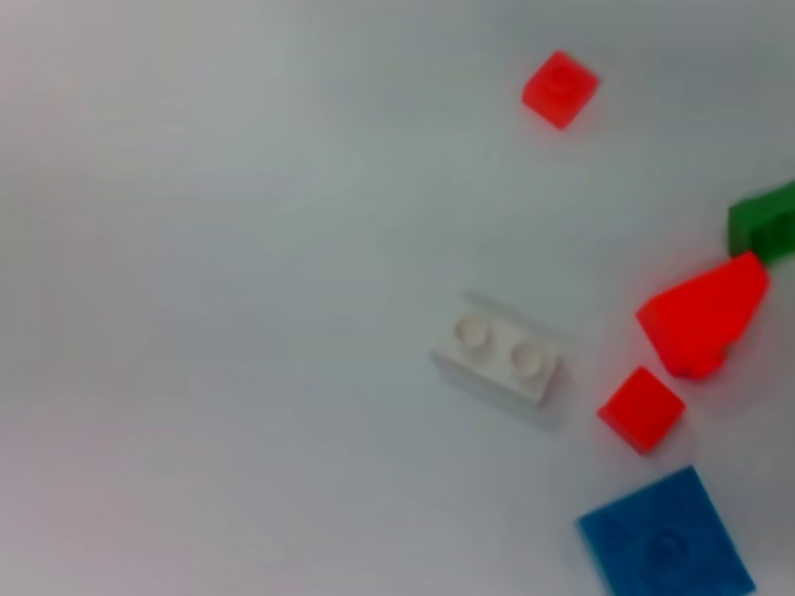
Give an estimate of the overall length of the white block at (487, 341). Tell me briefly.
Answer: Approximately 2.9 centimetres.
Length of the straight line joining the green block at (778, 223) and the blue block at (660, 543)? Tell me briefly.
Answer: Just about 9.0 centimetres.
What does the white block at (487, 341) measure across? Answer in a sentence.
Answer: I'd say 1.8 centimetres.
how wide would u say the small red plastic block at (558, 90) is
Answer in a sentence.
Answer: I'd put it at 1.6 centimetres.
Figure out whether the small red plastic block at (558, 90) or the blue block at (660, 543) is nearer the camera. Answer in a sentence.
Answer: The blue block is nearer.
